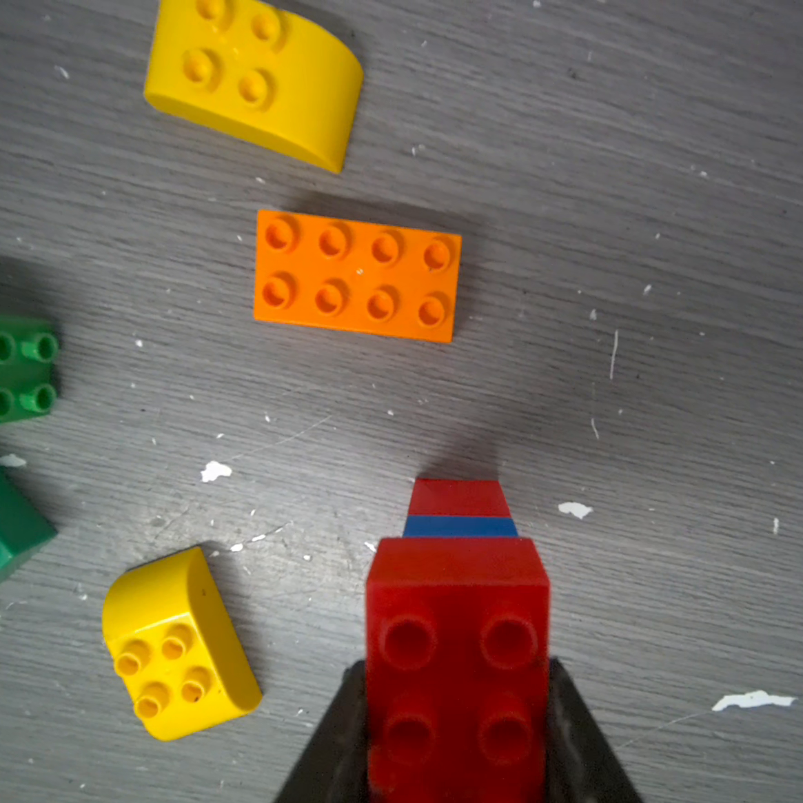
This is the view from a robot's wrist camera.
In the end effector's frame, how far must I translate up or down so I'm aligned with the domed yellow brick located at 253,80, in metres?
You'd move 0.109 metres up.

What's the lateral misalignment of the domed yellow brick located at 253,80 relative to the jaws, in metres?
It's 0.061 metres left.

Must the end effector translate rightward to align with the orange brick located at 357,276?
no

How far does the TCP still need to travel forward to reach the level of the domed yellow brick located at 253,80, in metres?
Around 0.095 metres forward.

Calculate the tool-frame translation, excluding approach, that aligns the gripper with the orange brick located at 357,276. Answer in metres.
The gripper should go 0.034 metres left and 0.060 metres up.

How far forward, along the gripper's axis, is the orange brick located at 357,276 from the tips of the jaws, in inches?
Approx. 3.2 inches.

